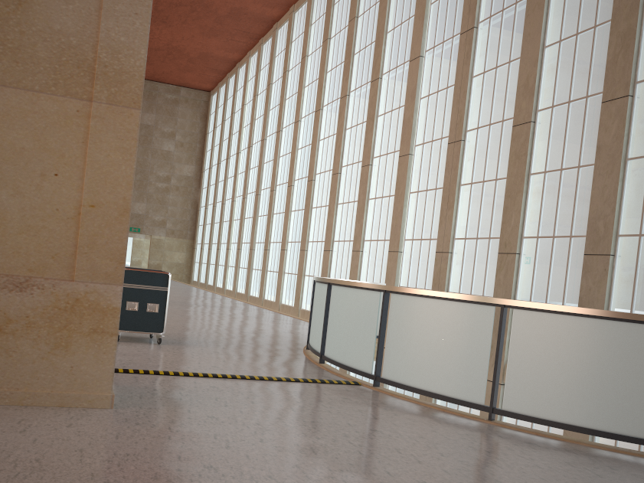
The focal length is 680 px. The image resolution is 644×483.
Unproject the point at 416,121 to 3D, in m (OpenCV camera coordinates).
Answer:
(3.38, -4.27, 24.66)

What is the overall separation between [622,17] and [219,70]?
4317 centimetres

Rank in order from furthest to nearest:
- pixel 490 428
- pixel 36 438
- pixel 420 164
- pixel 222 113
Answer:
pixel 222 113
pixel 420 164
pixel 490 428
pixel 36 438

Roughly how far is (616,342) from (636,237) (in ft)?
21.9

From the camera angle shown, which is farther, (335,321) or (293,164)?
(293,164)

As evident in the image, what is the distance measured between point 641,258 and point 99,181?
11.5 metres

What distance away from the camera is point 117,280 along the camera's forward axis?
783 centimetres

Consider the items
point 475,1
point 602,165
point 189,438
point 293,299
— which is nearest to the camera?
point 189,438

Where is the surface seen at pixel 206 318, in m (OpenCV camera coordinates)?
(-3.81, 2.52, 22.09)

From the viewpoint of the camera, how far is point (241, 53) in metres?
50.4

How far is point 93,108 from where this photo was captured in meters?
7.77

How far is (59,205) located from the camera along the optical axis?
25.1ft

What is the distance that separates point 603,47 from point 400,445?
41.1 feet

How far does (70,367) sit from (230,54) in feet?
152

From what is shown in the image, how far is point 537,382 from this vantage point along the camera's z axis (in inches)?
365

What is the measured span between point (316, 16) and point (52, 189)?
3134cm

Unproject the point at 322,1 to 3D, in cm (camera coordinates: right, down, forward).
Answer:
(2, -1243, 3604)

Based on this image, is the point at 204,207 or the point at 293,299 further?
the point at 204,207

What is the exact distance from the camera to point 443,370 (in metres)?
10.3

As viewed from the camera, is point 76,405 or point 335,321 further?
point 335,321

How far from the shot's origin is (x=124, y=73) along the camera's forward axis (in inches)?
311

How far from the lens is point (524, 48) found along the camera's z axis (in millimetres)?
19026

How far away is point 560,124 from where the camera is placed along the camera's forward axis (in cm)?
1748
